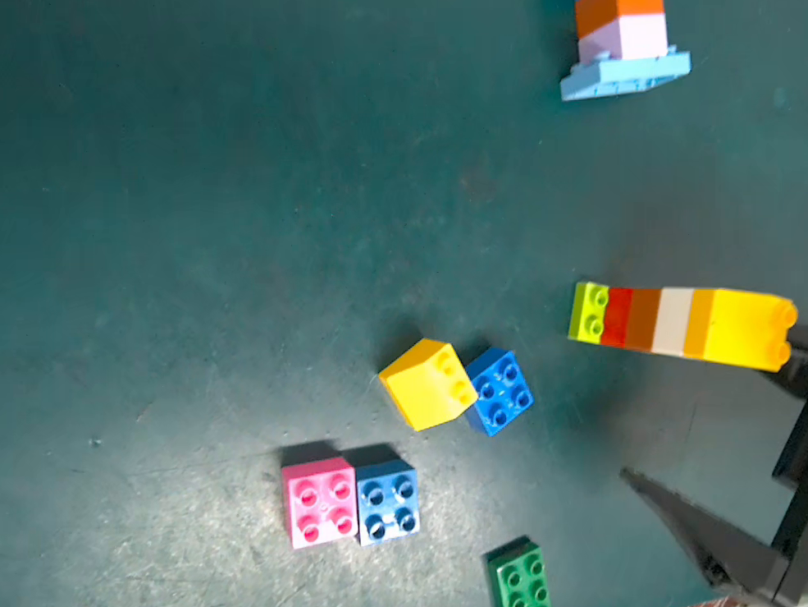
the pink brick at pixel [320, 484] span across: 1.3 inches.
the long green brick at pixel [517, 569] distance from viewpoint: 12.4 inches.
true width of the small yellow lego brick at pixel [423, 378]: 1.4 inches.
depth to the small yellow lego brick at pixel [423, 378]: 10.3 inches.
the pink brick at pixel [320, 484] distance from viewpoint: 10.0 inches.
